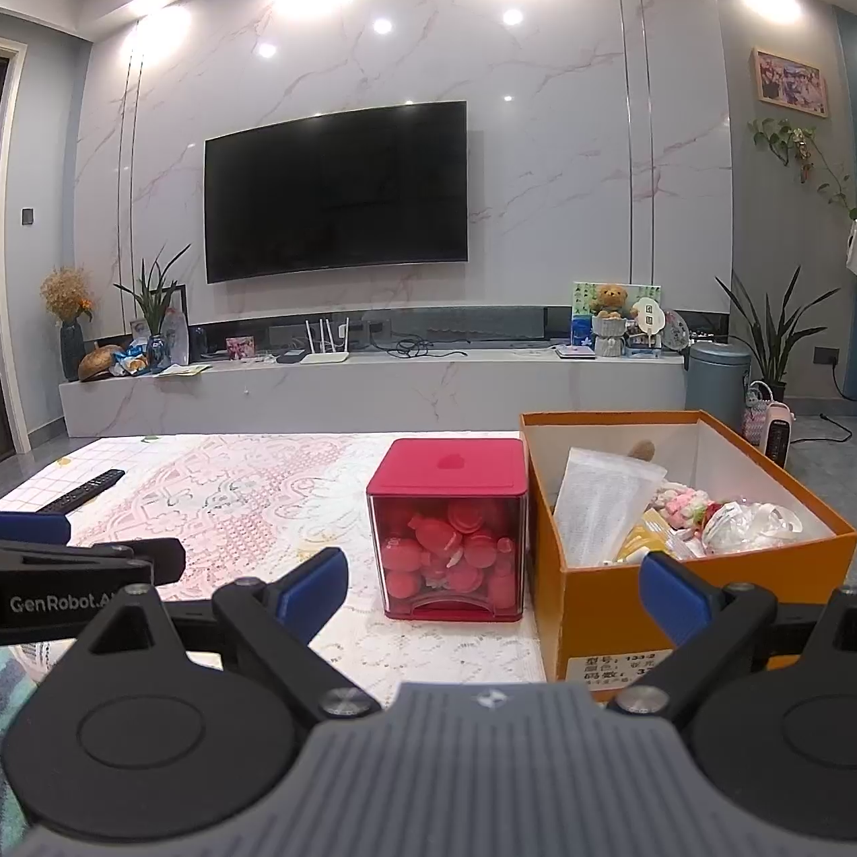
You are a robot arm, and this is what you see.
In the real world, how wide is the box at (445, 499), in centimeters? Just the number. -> 10.9
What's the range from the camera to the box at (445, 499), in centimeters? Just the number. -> 34.7
